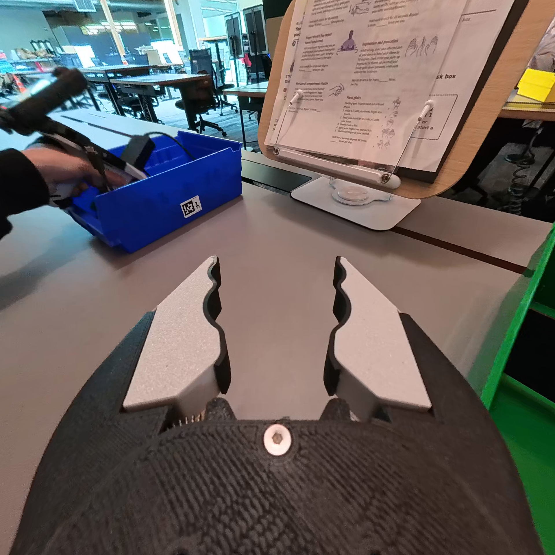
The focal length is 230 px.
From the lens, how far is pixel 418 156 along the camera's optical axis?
0.29m

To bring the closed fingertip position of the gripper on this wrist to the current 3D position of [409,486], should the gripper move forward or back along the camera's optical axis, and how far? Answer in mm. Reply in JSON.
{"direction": "back", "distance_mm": 109}

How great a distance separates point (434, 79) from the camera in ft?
0.89

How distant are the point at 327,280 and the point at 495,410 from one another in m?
0.20

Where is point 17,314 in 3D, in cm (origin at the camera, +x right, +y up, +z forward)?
(-33.5, -4.8, 30.0)

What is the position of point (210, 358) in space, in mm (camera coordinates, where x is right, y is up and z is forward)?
(-21, -25, 71)

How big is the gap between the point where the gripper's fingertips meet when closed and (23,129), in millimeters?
419

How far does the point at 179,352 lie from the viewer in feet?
0.24

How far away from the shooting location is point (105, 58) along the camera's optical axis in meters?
4.63

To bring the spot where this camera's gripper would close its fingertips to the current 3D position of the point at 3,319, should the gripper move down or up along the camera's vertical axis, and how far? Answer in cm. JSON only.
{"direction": "down", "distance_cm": 6.8}

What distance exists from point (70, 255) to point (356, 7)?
1.833ft

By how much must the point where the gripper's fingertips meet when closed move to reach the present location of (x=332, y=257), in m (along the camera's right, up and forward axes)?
(0.084, 0.016, 0.202)

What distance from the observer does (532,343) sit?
185 mm

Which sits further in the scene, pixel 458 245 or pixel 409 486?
pixel 458 245

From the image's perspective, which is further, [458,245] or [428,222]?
[428,222]

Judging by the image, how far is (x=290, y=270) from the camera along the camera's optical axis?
338mm

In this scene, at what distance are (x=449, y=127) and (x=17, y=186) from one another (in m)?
0.54

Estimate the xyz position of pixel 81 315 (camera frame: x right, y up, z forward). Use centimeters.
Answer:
(-24.9, -4.8, 29.5)

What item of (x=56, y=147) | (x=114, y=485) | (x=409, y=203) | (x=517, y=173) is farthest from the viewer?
(x=517, y=173)

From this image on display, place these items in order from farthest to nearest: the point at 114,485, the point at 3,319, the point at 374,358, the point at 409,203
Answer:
the point at 409,203, the point at 3,319, the point at 374,358, the point at 114,485

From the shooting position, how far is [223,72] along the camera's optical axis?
174.40 inches

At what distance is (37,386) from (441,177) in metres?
0.50

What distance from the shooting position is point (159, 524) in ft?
0.13

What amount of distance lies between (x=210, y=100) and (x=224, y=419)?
4.25 metres

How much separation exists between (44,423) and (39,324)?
0.453 feet

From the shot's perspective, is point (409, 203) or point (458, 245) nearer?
point (458, 245)

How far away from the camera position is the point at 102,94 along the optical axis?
14.011ft
